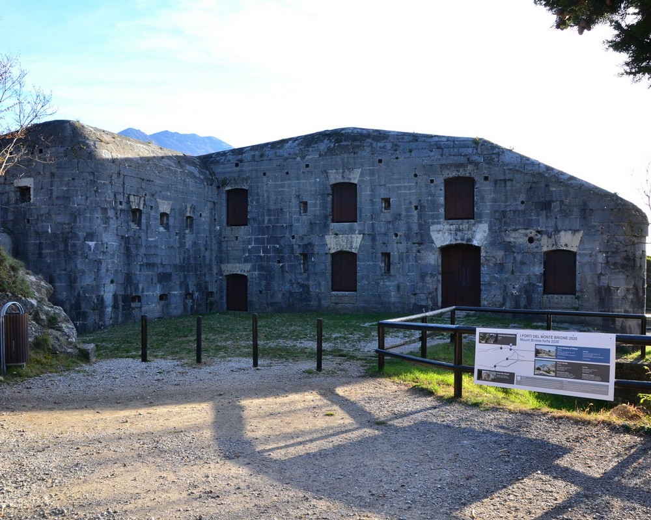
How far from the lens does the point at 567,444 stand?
4.83m

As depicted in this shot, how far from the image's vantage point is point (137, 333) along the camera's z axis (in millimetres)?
13523

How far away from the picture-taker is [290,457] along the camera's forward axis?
4719 millimetres

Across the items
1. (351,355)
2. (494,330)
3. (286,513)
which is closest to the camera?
(286,513)

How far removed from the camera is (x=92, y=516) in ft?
11.9

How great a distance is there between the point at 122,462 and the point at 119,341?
26.6 ft

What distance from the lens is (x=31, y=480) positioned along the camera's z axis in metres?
4.28

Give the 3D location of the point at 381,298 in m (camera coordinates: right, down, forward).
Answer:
(1.77, 1.19, 17.56)

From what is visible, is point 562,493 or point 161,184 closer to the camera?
point 562,493

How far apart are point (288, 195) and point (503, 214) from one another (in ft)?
22.5

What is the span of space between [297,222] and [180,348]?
8.29 meters

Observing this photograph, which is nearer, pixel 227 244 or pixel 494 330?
pixel 494 330

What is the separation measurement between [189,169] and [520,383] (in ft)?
49.1

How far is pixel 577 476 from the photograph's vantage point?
4148 millimetres

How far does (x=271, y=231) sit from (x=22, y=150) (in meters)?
7.79

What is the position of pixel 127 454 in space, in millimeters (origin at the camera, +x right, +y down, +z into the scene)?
(-1717, 1689, 4852)

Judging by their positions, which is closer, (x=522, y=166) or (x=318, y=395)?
(x=318, y=395)

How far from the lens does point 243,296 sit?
763 inches

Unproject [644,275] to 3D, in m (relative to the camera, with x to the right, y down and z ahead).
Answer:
(8.42, 0.42, 14.77)

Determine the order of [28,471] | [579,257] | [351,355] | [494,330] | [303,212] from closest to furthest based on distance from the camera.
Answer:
[28,471] → [494,330] → [351,355] → [579,257] → [303,212]

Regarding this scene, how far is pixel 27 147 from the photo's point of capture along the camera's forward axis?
14.5 m

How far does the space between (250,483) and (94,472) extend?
129 cm

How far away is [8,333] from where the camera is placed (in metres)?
8.16
